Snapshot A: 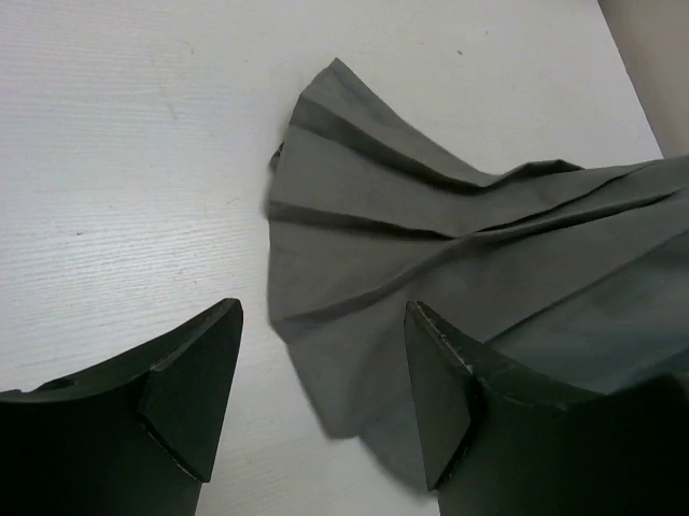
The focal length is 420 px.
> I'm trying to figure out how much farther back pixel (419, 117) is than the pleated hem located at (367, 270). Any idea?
8.5 cm.
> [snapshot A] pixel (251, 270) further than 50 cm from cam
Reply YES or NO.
NO
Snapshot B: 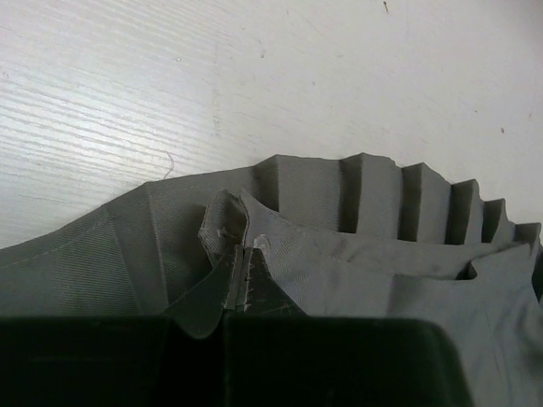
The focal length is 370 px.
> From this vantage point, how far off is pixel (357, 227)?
Roughly 25.5 cm.
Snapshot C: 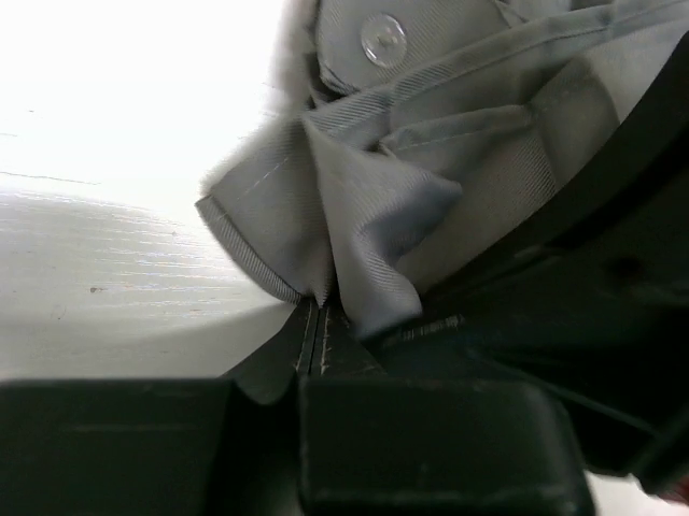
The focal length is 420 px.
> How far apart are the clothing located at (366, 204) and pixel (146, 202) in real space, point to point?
I get 6.2 cm.
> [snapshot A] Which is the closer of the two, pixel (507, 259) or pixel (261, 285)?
Pixel (261, 285).
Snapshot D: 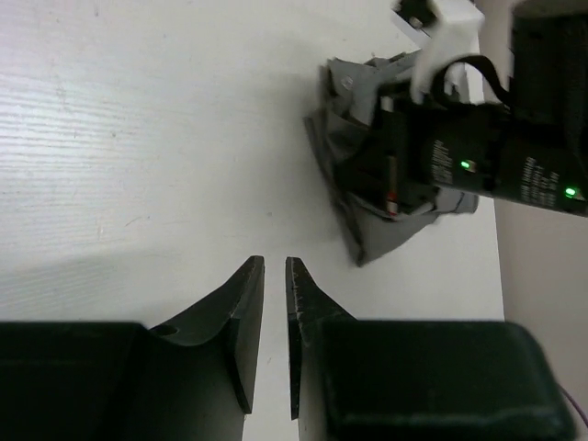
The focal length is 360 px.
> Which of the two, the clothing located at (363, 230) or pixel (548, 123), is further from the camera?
Looks like the clothing located at (363, 230).
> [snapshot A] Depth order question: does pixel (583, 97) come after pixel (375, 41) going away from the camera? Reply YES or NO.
YES
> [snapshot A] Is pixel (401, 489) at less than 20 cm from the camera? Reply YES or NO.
NO
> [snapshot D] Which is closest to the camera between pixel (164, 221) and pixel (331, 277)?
Pixel (164, 221) is in front.
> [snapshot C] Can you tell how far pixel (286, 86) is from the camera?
Depth: 13.3 cm.
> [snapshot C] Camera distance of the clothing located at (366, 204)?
The camera is 12.4 cm from the clothing located at (366, 204).
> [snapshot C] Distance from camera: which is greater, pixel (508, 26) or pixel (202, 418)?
That's pixel (508, 26).
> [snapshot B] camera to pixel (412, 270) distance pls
It's roughly 29.1 cm from the lens.
